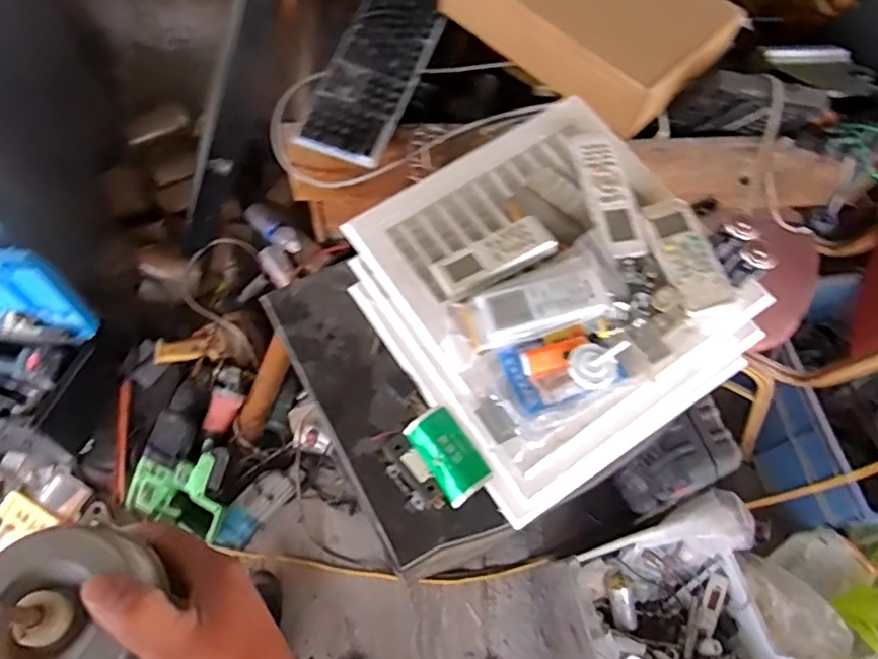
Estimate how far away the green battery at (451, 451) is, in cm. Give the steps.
Edge pixels: (420, 415), (472, 494)
Real span across the line of sight ≈ 8.8 cm
Apparent span = √((472 − 420)² + (494 − 415)²) = 95 px
Focal length ≈ 600 px
Distance = focal length × real span ÷ apparent span = 600 × 8.8 ÷ 95 = 55.6 cm
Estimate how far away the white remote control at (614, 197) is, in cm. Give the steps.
Edge pixels: (587, 134), (629, 258)
Real span across the line of sight ≈ 14.2 cm
Apparent span = √((629 − 587)² + (258 − 134)²) = 131 px
Distance = focal length × real span ÷ apparent span = 600 × 14.2 ÷ 131 = 65.0 cm
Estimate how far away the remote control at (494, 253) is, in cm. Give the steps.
Edge pixels: (438, 285), (549, 230)
Real span across the line of sight ≈ 12.5 cm
Apparent span = √((549 − 438)² + (285 − 230)²) = 124 px
Distance = focal length × real span ÷ apparent span = 600 × 12.5 ÷ 124 = 60.5 cm
